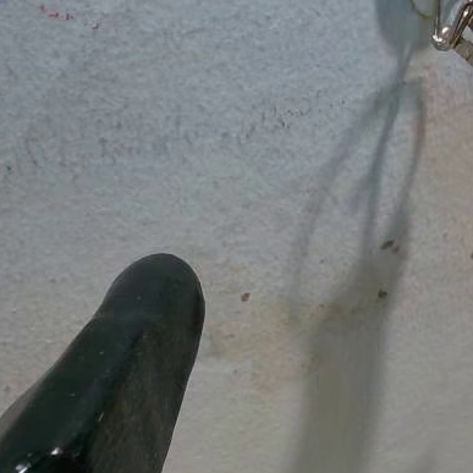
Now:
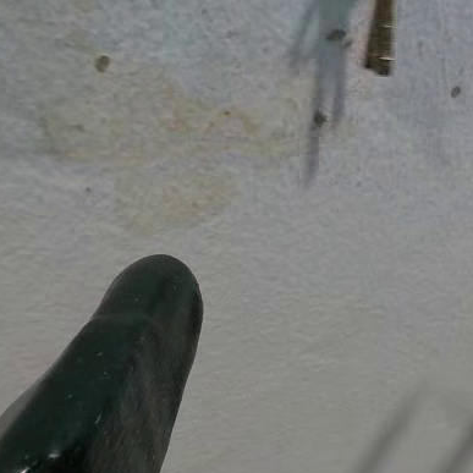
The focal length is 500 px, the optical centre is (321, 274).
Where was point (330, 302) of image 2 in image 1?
[400, 411]
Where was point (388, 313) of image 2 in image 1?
[445, 411]
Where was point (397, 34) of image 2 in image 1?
[428, 233]
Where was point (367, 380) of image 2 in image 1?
[435, 465]
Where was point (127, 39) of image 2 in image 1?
[260, 280]
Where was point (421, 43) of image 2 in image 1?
[444, 234]
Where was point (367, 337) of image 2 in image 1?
[431, 432]
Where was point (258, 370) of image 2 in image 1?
[351, 471]
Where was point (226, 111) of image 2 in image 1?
[321, 305]
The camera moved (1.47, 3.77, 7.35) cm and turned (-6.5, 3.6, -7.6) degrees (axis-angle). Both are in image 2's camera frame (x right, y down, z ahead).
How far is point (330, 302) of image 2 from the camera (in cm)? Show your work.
Match in image 1: (400, 411)
Lens distortion: small
Corrected for the turn = (400, 411) rotated by (6.5, -3.6, 7.6) degrees = (352, 358)
Disparity in y = 358 − 302 = 56 px
Pixels from centre = 358 − 274 = 84 px
Depth = (focal length × move down − pixels from centre × move ahead) / disparity = (500 × 3.77 − 84 × 7.35) / 56 = (1885 − 617.4) / 56 = 1267.6 / 56 = 22.6 cm
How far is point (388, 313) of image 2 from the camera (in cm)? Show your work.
Match in image 1: (445, 411)
Lens distortion: small
Corrected for the turn = (445, 411) rotated by (6.5, -3.6, 7.6) degrees = (395, 363)
Disparity in y = 363 − 313 = 50 px
Pixels from centre = 363 − 274 = 89 px
Depth = (focal length × move down − pixels from centre × move ahead) / disparity = (500 × 3.77 − 89 × 7.35) / 50 = (1885 − 654.15) / 50 = 1230.85 / 50 = 24.6 cm
